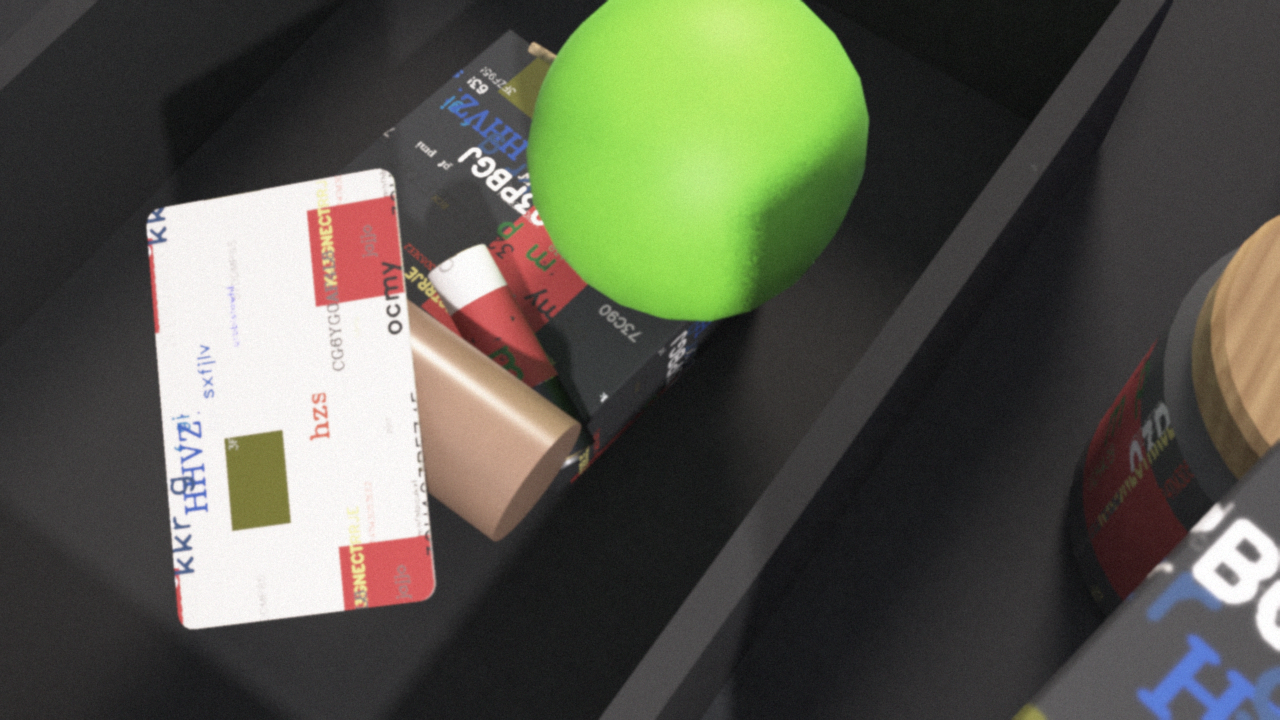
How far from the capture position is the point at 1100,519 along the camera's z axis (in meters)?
0.369

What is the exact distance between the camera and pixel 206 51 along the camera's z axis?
1.357 feet

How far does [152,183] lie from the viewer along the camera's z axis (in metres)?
0.426

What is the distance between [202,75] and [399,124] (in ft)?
0.180

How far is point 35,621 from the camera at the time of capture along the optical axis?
37.8cm

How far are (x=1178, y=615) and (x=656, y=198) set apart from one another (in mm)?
165

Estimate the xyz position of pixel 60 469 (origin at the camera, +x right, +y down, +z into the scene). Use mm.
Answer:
(-138, 26, 394)

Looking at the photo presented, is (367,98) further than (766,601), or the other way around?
(367,98)

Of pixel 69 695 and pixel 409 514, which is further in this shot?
pixel 69 695

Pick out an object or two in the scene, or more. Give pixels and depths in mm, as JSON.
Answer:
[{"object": "battery", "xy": [501, 329], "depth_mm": 356}]

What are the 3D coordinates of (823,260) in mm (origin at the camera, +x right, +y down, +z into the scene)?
(47, -26, 426)

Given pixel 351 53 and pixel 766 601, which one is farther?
pixel 351 53

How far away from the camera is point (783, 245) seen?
1.106 ft

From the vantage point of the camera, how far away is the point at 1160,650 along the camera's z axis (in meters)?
0.182

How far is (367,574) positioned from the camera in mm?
323

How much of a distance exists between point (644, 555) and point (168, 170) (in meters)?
0.160

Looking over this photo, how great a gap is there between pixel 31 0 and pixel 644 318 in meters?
0.206

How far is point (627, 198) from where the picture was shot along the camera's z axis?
1.077 feet
